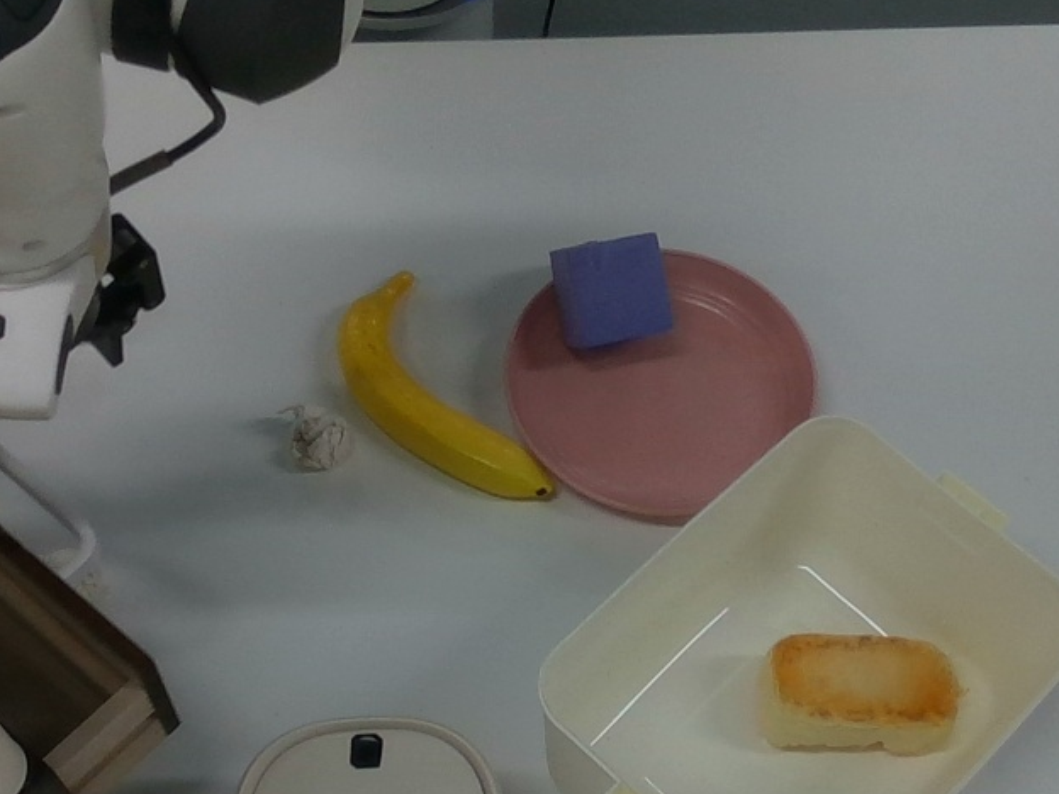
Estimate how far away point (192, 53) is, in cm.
57.0
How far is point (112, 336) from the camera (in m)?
0.781
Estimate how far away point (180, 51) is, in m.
0.573
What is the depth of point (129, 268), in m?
0.733
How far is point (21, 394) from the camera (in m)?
0.597
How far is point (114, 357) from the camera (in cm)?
80.5
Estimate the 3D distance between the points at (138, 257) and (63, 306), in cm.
13.2
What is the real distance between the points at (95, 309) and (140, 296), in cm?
8.1
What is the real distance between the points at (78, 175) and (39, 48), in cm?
7.1
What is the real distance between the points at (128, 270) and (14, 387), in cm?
15.8
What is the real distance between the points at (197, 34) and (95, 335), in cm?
21.9
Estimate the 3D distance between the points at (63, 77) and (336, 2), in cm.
11.7
